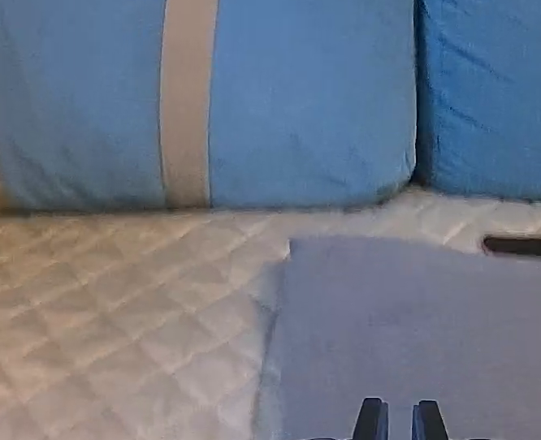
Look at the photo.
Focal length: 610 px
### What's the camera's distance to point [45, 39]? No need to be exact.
~19 inches

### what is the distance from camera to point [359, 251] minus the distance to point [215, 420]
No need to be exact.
~4 inches

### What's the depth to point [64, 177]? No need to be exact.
~21 inches

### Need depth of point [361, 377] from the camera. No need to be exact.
~13 inches

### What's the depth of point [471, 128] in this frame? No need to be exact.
~19 inches

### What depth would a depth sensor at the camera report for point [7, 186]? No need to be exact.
~21 inches

